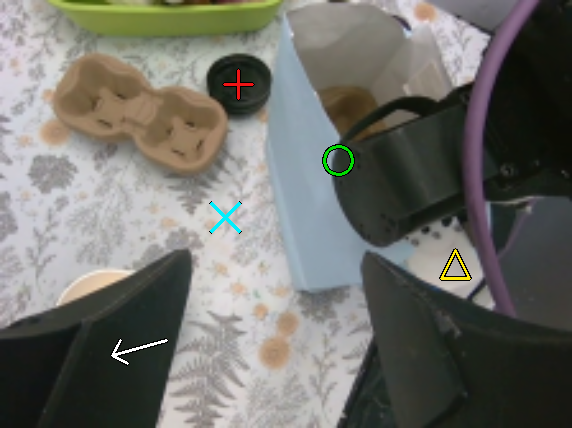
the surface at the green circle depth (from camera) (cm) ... 18.4
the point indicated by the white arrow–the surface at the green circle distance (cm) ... 13.9
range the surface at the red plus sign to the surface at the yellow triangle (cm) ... 38.3
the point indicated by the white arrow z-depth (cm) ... 8.1
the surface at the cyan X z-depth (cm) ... 49.0
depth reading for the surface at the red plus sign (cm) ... 50.8
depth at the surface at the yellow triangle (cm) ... 27.2
